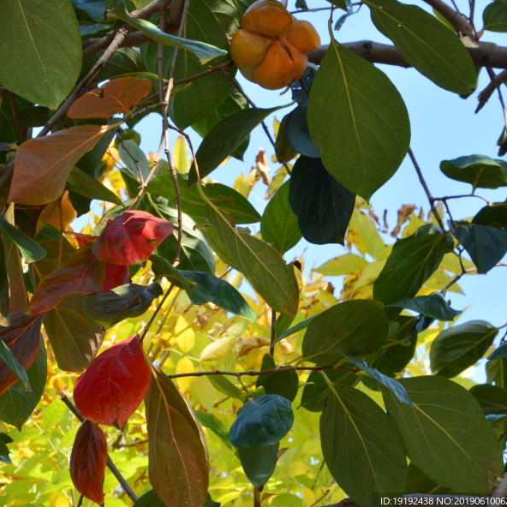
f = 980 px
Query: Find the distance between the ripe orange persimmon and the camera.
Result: approximately 760 millimetres
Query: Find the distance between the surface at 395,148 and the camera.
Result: approximately 710 millimetres
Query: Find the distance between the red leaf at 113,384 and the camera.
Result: approximately 610 millimetres
